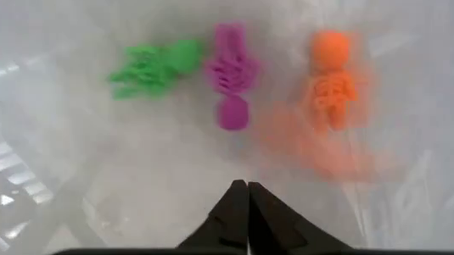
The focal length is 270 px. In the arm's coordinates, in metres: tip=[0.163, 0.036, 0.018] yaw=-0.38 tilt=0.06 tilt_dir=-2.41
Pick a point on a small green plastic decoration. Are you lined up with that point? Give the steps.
Small green plastic decoration: at (157, 63)
Spot straight below the gripper: (245, 176)
Gap right in the image ≈ -0.034 m
Gap up in the image ≈ 0.048 m
Image right, in the arm's axes = (cos(yaw), sin(yaw)) = (cos(-0.38), sin(-0.38)) = (0.929, -0.371)
Image up, in the arm's axes = (-sin(yaw), cos(yaw)) = (0.371, 0.929)
Move = gap right * image right + gap up * image up = -0.034 * (0.929, -0.371) + 0.048 * (0.371, 0.929) = (-0.014, 0.057) m
Target = tip + move = (0.163, 0.036) + (-0.014, 0.057) = (0.149, 0.093) m
Distance to move = sqrt((-0.014)^2 + 0.057^2) = 0.059 m
Lined up (within 0.02 m)? 0.059 >= 0.02, so no
